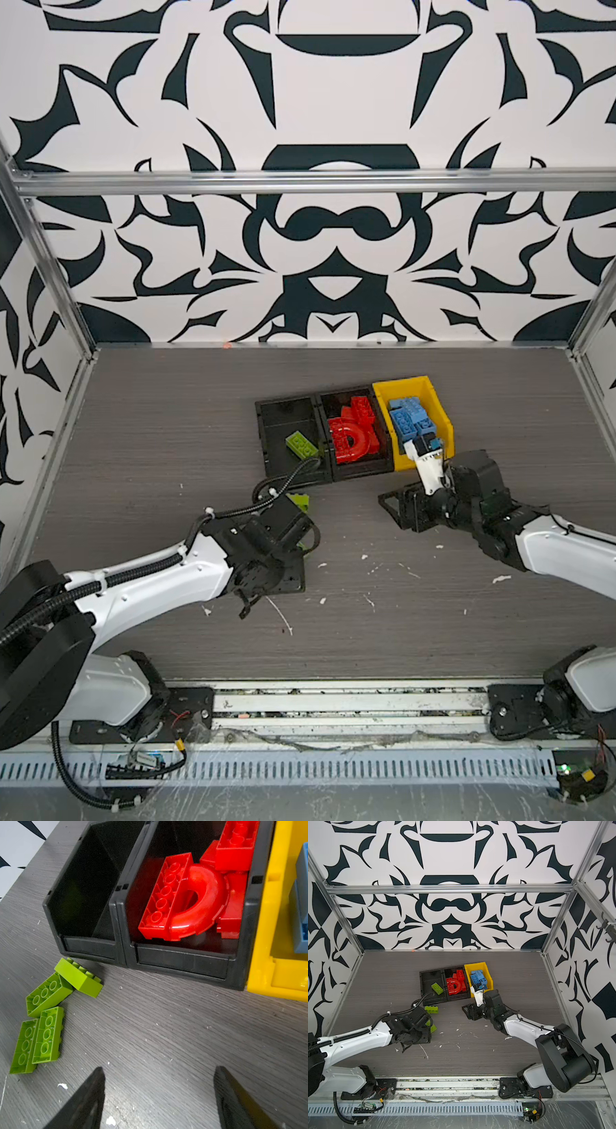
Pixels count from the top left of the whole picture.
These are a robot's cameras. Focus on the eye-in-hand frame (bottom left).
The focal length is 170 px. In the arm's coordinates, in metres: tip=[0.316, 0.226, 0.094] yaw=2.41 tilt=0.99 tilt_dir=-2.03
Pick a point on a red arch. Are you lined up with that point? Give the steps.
Red arch: pixel (202, 900)
Going straight down, the gripper lands at: (192, 1071)
Error right in the image ~ 0.034 m
Error up in the image ~ 0.140 m
Image right, in the arm's axes = (cos(yaw), sin(yaw)) = (cos(2.41), sin(2.41)) = (-0.744, 0.668)
Image up, in the arm's axes = (-sin(yaw), cos(yaw)) = (-0.668, -0.744)
Move = error right * image right + error up * image up = 0.034 * (-0.744, 0.668) + 0.140 * (-0.668, -0.744) = (-0.119, -0.081) m
Goal = tip + move = (0.316, 0.226) + (-0.119, -0.081) = (0.197, 0.145) m
Length of the move = sqrt((-0.119)**2 + (-0.081)**2) = 0.144 m
Lined up (within 0.02 m)? 0.144 >= 0.02, so no
